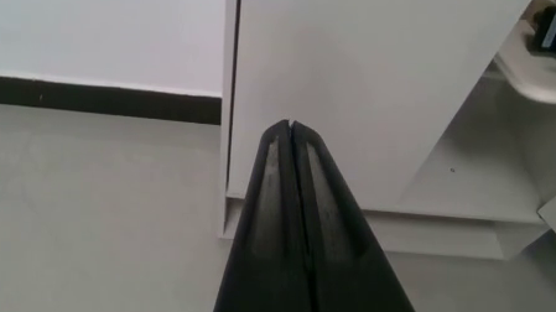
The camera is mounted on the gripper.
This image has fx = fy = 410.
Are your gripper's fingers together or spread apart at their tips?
The fingertips are together.
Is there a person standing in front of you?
No, nobody is in view.
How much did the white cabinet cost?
I can't tell from a photo.
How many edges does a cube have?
Twelve edges.
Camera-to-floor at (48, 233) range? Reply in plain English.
0.662 metres, roughly.
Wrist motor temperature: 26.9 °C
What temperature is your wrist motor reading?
26.9 °C
